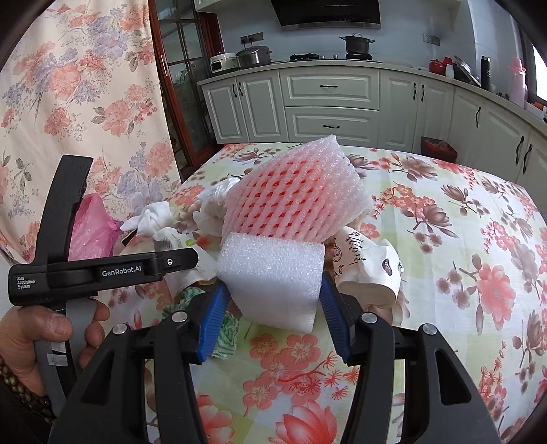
What's the depth to the white foam block at x=272, y=276? Roughly is fine. -> Approximately 96 mm.
Is pixel x=391, y=85 less than 2000 mm from the camera? Return a boolean. -> true
What's the distance from my viewpoint to pixel x=331, y=105? Roughly is fine. -> About 1349 mm.
What's the camera's distance to pixel x=382, y=309? Roughly is fine. -> I'd say 162 mm.
Estimate the distance from the camera to pixel x=395, y=85. Roughly is fine. -> Depth: 1039 mm.
